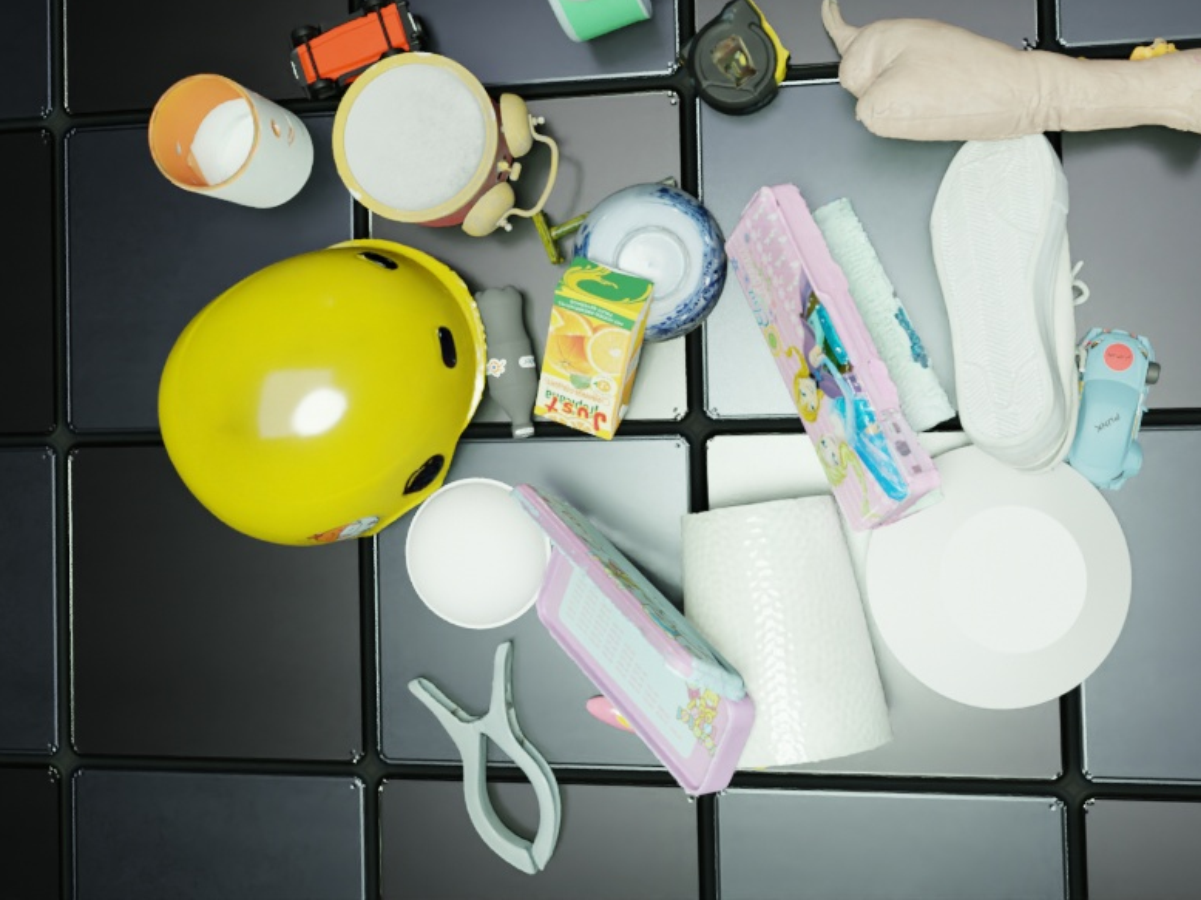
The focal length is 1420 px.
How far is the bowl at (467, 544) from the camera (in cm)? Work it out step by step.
Edges: (476, 477), (476, 630)
True span across the view: about 11.0 cm
Span in the image = 630 - 477 = 153 px
Distance from the camera = focal length * true span / span in the image = 1420 * 11.0 / 153 = 102.1 cm
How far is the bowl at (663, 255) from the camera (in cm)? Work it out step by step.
Edges: (603, 198), (705, 318)
True span across the view: about 11.0 cm
Span in the image = sqrt((705 - 603)^2 + (318 - 198)^2) = 157 px
Distance from the camera = focal length * true span / span in the image = 1420 * 11.0 / 157 = 99.5 cm
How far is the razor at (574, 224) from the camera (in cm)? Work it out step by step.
Edges: (537, 228), (679, 185)
True span across the view: about 10.7 cm
Span in the image = sqrt((679 - 537)^2 + (228 - 185)^2) = 148 px
Distance from the camera = focal length * true span / span in the image = 1420 * 10.7 / 148 = 102.7 cm
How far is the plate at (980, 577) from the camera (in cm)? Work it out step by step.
Edges: (860, 573), (1131, 573)
True span across the view: about 17.6 cm
Span in the image = 1131 - 860 = 271 px
Distance from the camera = focal length * true span / span in the image = 1420 * 17.6 / 271 = 92.2 cm
